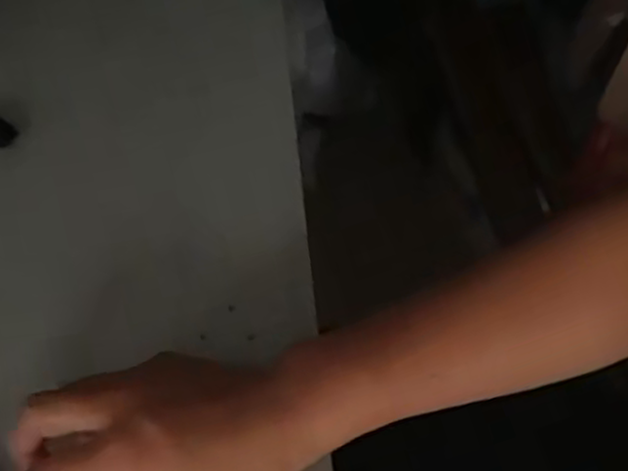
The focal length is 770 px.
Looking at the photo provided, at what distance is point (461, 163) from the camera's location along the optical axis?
1069 millimetres

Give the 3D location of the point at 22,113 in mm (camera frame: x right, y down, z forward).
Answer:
(-211, -88, 553)

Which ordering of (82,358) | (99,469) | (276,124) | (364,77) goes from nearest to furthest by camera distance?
(99,469), (82,358), (276,124), (364,77)

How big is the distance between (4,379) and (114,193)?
0.544 ft

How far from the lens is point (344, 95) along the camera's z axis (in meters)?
1.292

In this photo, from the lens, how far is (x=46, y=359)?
409 millimetres

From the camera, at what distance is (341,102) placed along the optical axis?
1304 millimetres

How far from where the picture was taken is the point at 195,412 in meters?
0.328

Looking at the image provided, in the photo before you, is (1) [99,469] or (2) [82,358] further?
(2) [82,358]

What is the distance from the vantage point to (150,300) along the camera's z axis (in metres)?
0.434

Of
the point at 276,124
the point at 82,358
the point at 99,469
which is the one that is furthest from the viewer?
the point at 276,124

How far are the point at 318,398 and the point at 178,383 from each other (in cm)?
6.2

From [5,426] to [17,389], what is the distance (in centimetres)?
2.1

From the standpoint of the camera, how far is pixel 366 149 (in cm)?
104.9

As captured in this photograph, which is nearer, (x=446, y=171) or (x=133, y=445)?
(x=133, y=445)

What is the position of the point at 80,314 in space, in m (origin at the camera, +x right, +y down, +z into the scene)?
(-0.131, 0.044, 0.427)

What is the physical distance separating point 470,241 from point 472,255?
21 mm

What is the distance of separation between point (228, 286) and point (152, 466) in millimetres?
140

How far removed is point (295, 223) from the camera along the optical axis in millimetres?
466

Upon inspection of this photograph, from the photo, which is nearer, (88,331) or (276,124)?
(88,331)

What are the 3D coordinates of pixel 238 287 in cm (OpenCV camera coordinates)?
(-4.3, 3.0, 44.0)

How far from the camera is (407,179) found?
107.2 cm

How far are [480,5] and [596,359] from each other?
0.729 meters
